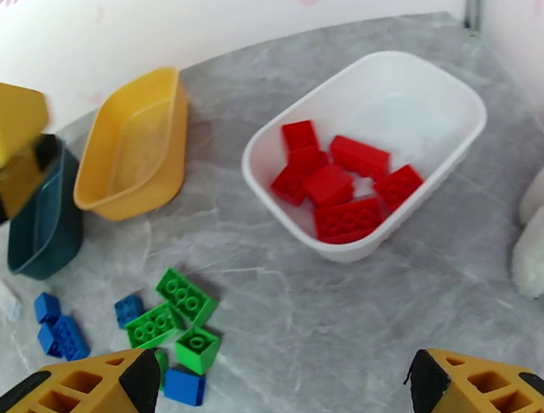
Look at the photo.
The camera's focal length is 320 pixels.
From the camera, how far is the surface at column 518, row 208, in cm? Around 26.5cm
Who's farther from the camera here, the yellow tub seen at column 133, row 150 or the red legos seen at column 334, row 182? The yellow tub
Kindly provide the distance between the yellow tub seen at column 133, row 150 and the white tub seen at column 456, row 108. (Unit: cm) Around 45.9cm
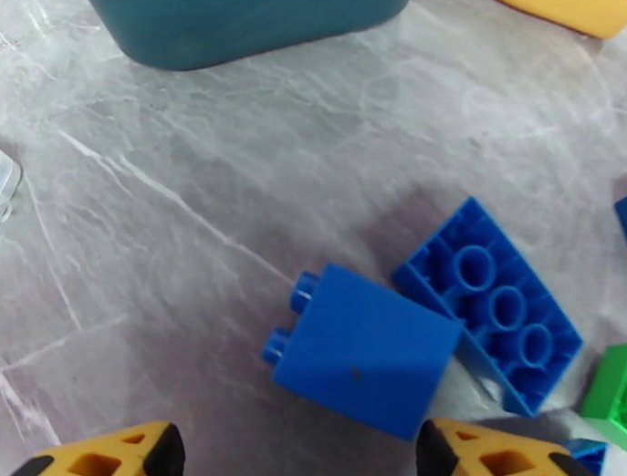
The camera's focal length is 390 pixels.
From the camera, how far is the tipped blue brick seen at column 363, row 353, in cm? Around 8.6cm
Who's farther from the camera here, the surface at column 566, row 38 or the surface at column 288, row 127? The surface at column 566, row 38
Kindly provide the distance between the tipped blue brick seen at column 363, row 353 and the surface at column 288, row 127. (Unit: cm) Around 8.8cm
